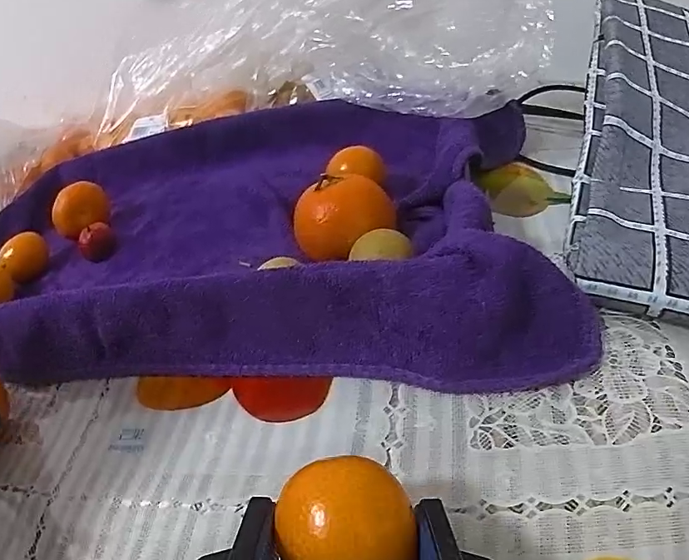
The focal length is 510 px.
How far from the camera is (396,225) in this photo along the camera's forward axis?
0.218 m

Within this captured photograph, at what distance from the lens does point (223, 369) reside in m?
0.189

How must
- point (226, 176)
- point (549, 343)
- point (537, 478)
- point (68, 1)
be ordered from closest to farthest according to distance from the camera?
point (537, 478)
point (549, 343)
point (226, 176)
point (68, 1)

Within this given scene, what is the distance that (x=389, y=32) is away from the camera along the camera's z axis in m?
0.344

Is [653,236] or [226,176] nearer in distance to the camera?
[653,236]

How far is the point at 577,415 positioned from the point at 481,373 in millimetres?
34

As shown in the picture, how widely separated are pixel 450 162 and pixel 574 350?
0.108 m

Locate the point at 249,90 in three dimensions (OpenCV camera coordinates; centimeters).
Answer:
(-8.3, -17.2, 43.2)

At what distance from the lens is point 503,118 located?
28.2 cm

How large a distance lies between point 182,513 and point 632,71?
324 mm

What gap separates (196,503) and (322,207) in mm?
124

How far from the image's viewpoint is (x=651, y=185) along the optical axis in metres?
0.219

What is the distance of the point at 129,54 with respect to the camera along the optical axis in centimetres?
45.8

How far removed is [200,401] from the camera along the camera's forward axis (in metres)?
0.183

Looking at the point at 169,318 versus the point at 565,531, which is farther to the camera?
the point at 169,318

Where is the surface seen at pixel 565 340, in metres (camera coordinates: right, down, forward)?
(0.073, 0.018, 0.158)

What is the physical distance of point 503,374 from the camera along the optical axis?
6.24 inches

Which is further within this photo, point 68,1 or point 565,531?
point 68,1

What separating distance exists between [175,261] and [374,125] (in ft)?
0.487

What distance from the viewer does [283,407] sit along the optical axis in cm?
17.2

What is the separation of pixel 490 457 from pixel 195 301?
11.3cm

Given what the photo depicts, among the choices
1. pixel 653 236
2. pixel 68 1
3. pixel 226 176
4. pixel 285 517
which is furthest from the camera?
pixel 68 1

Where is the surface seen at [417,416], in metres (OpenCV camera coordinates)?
(0.023, 0.043, 0.158)
